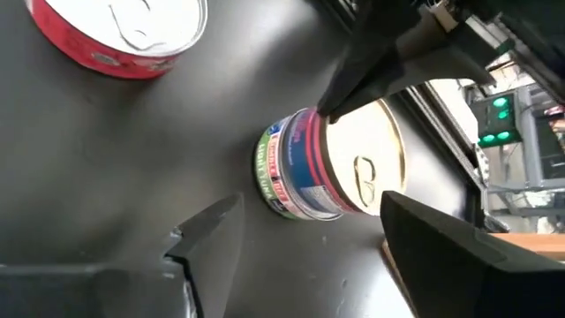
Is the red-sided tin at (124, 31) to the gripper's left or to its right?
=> Confirmed: left.
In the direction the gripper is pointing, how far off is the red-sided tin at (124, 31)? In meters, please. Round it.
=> Looks like 0.06 m.
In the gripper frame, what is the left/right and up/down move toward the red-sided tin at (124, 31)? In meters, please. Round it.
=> The gripper should go 0.09 m left and 0.07 m up.
